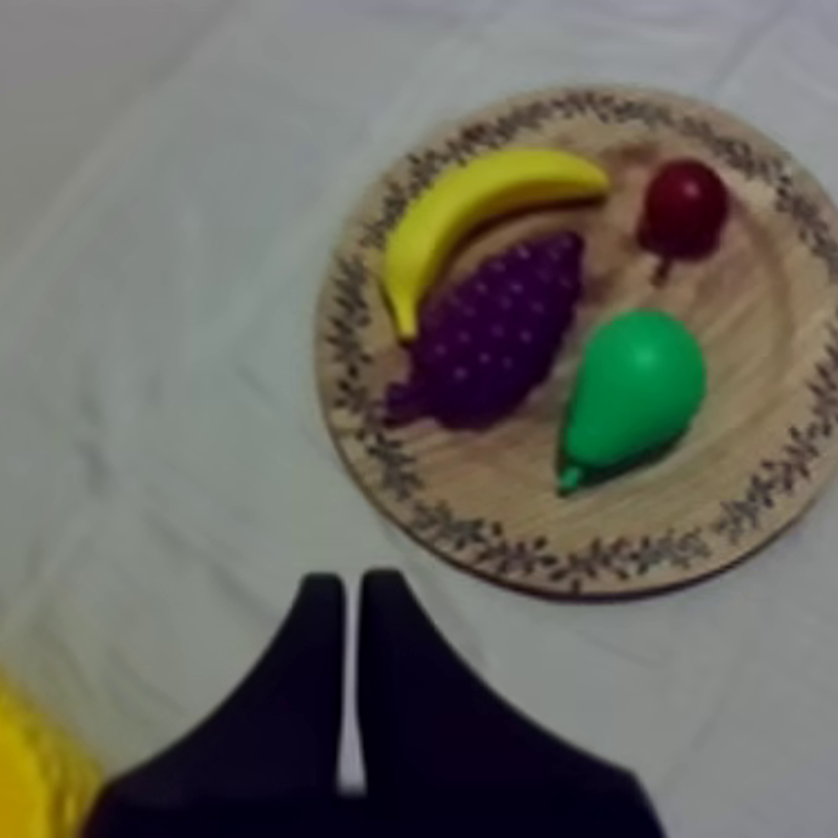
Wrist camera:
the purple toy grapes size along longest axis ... 112 millimeters
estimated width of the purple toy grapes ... 73 millimeters
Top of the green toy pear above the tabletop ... 60 millimeters
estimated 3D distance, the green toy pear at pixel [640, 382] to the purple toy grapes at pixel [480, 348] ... 84 millimeters
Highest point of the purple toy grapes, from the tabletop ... 54 millimeters
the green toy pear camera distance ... 395 millimeters
